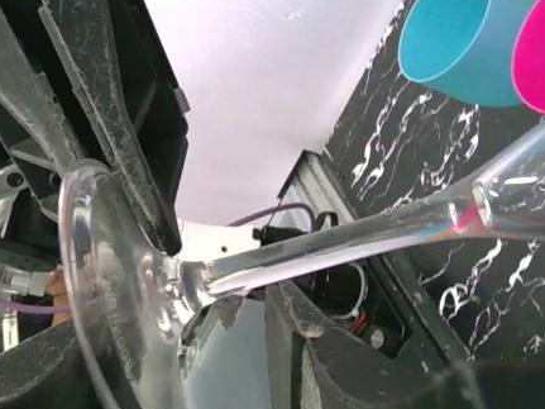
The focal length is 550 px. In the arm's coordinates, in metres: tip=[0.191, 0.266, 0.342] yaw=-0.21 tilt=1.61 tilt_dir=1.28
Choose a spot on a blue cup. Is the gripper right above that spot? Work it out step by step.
Blue cup: pixel (471, 6)
Spot straight below the gripper: right of the image
Gap right in the image ≈ 0.037 m (as if seen from straight overhead; perspective puts the point's pixel left of the landing spot)
Gap up in the image ≈ 0.276 m
Image right, in the arm's axes = (cos(yaw), sin(yaw)) = (cos(-0.21), sin(-0.21)) = (0.978, -0.208)
Image up, in the arm's axes = (-sin(yaw), cos(yaw)) = (0.208, 0.978)
Move = gap right × image right + gap up × image up = 0.037 × (0.978, -0.208) + 0.276 × (0.208, 0.978) = (0.094, 0.262) m
New position = tip + move = (0.191, 0.266) + (0.094, 0.262) = (0.285, 0.528) m
Length of the move = √(0.094² + 0.262²) = 0.278 m
Lined up (within 0.02 m)? 0.278 ≥ 0.02, so no
